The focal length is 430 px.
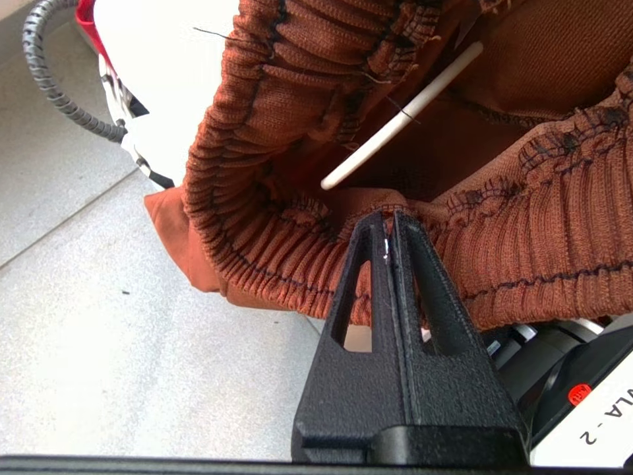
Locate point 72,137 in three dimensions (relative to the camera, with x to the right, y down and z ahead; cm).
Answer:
(-39.1, -16.0, 71.6)

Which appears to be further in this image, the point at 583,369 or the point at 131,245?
the point at 131,245

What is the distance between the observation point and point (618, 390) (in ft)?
1.03

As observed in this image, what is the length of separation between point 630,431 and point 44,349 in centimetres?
78.7

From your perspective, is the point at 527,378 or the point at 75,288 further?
the point at 75,288

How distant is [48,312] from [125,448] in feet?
0.83

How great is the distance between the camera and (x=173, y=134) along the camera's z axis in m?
0.36

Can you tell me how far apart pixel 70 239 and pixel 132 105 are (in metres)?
0.40

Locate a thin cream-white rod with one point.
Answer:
(402,115)

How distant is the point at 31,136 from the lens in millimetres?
713

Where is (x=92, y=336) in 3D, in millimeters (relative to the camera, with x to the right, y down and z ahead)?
(-362, 162, 715)

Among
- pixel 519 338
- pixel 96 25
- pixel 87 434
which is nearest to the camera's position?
pixel 96 25

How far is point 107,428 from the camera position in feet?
2.33

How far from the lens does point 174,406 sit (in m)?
0.71

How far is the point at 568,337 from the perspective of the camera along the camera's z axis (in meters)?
0.41

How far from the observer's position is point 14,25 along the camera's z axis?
65.0cm

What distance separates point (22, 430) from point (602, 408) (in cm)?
81.3

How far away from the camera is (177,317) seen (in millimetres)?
723
